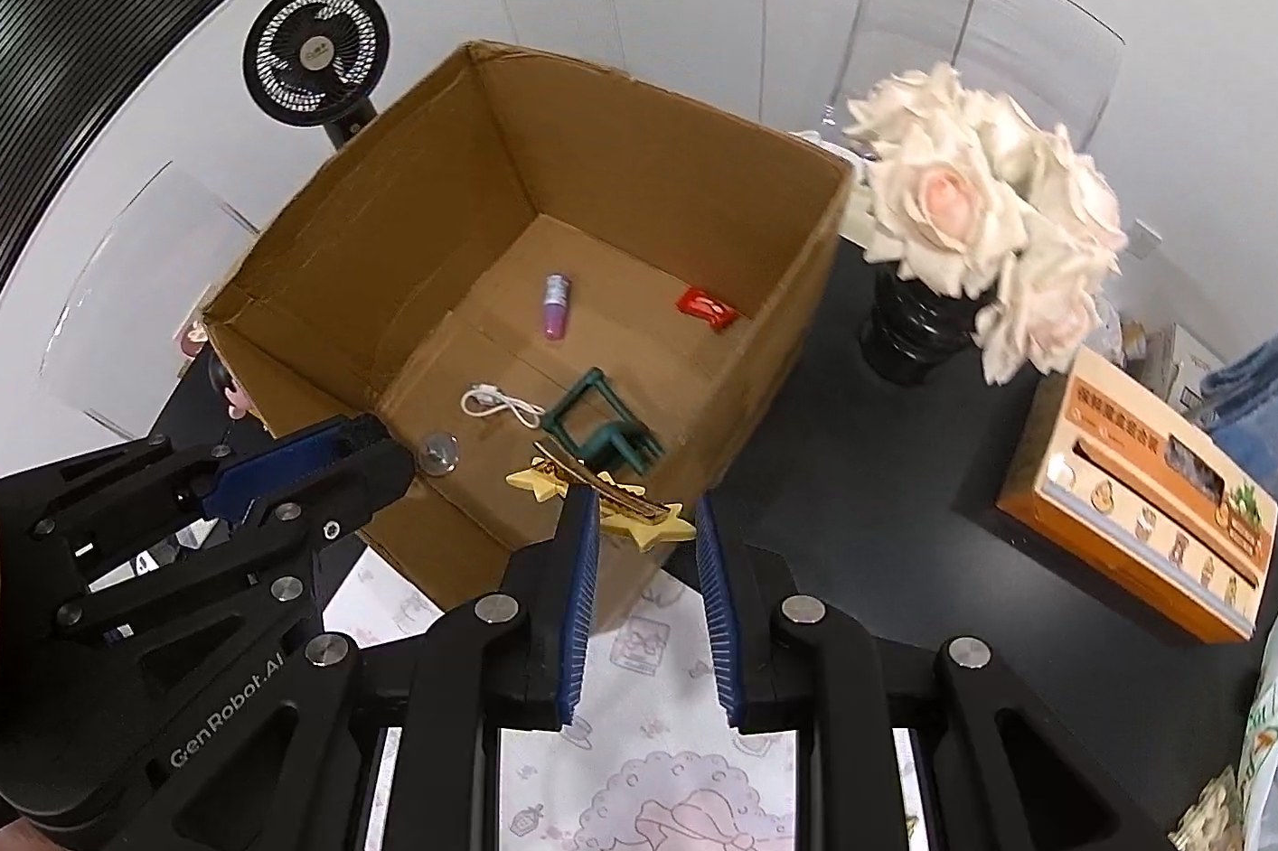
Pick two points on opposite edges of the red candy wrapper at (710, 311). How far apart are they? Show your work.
True size ~ 4.3 cm
Edge pixels: (682, 295), (730, 323)
Size in the image = sqrt((730 - 682)**2 + (323 - 295)**2) = 56 px
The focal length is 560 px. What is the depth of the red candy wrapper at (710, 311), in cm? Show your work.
Depth = focal length * true size / size in the image = 560 * 4.3 / 56 = 43.0 cm
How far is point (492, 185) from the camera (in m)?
0.434
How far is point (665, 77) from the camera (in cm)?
124.8
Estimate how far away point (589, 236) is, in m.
0.482
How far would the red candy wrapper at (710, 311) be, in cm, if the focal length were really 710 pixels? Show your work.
Depth = focal length * true size / size in the image = 710 * 4.3 / 56 = 54.5 cm
